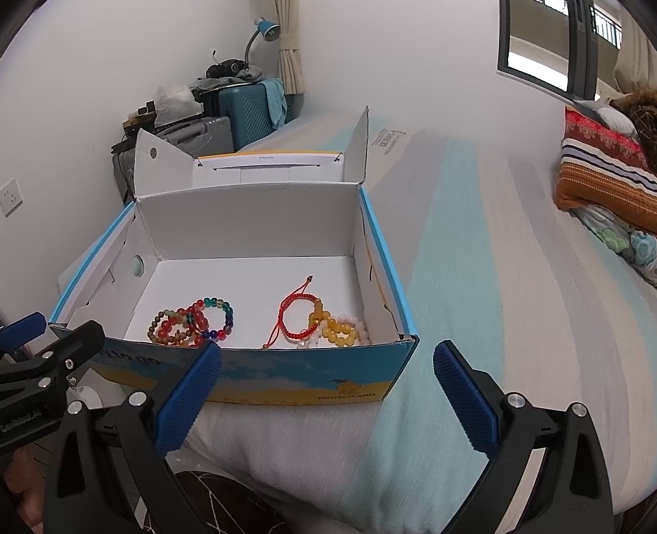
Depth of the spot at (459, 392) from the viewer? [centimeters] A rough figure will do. Looks like 8 cm.
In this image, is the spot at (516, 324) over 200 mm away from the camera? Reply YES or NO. YES
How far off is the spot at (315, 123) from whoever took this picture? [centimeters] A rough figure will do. Around 108 cm.
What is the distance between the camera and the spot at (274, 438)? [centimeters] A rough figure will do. 21 cm, roughly.
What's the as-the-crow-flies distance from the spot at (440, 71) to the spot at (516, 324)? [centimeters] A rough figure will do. About 117 cm, straight-line.
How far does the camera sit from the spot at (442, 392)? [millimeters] Roughly 241 mm.
